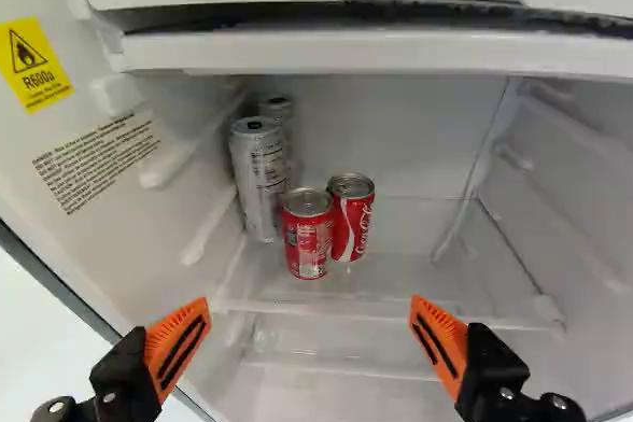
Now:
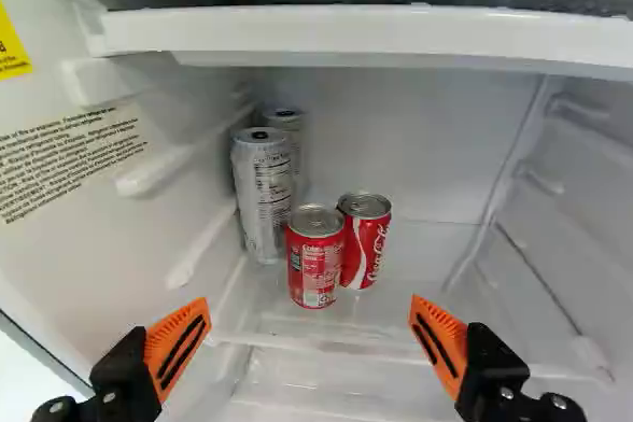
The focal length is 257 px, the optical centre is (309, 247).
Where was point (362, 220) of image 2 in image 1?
[348, 200]
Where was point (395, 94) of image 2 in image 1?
[380, 77]
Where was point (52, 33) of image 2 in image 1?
[84, 58]
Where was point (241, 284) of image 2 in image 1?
[244, 262]
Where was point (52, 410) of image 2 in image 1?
on the gripper
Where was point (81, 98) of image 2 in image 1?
[109, 110]
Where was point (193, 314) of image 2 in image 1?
on the gripper
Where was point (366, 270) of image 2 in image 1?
[354, 244]
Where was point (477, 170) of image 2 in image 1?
[458, 148]
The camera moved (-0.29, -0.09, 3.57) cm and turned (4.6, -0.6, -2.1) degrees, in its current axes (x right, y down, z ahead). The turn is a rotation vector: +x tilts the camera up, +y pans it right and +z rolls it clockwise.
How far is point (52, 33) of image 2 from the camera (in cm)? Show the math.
In image 1: (84, 58)
Lens distortion: too large to triangulate
Depth by eye ≈ 10.6 cm
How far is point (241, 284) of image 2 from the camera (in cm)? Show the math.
In image 1: (244, 262)
Lens distortion: small
With the camera's turn undone = (244, 262) rotated by (-4.6, 0.6, 2.1) degrees = (245, 280)
Shift in x = 245 - 241 = 4 px, too small to triangulate
Depth by eye ≈ 34.7 cm
